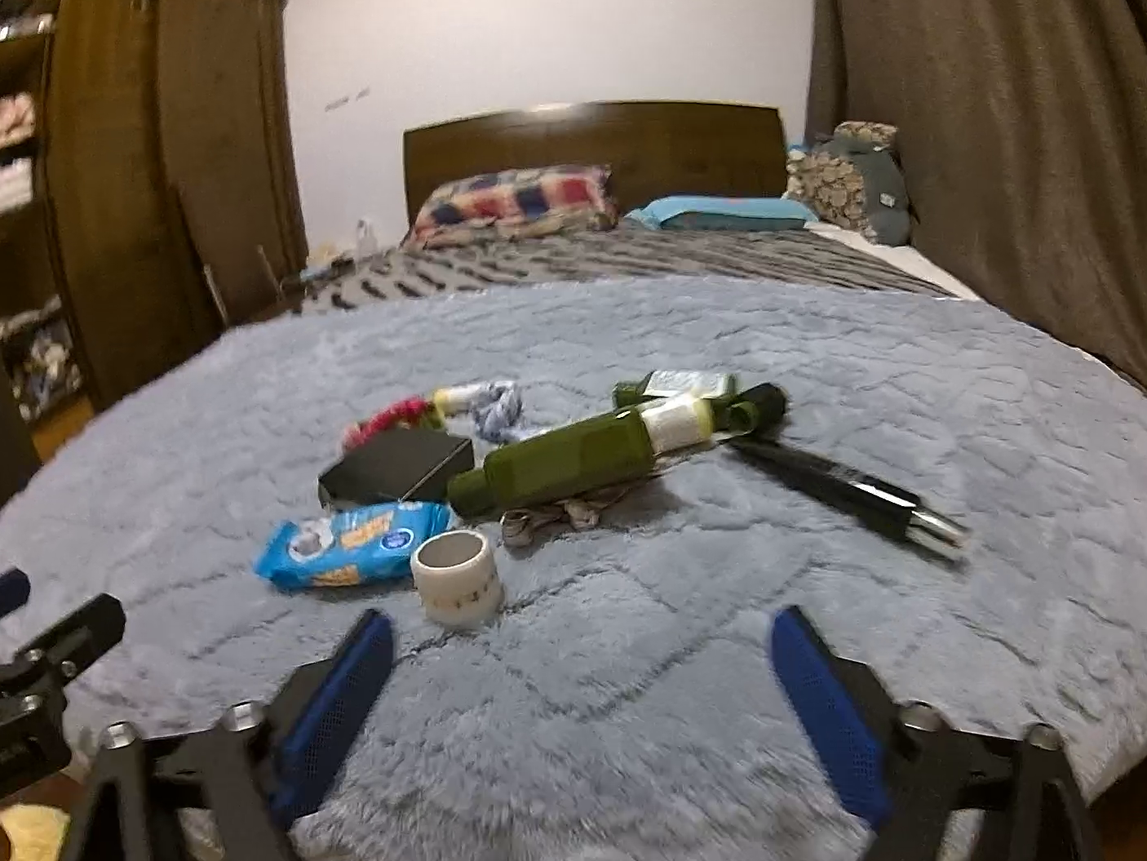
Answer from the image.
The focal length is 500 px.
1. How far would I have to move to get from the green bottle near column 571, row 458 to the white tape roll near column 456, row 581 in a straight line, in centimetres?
About 7.8 centimetres, straight-line.
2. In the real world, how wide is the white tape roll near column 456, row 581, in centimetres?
3.4 centimetres, roughly.
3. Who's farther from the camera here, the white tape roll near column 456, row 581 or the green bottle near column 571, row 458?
The green bottle is further away.
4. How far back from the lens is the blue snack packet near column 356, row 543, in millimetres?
Roughly 223 millimetres from the viewpoint.
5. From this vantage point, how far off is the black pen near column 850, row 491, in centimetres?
21.7 centimetres.
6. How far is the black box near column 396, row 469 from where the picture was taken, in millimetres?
Close to 275 millimetres.
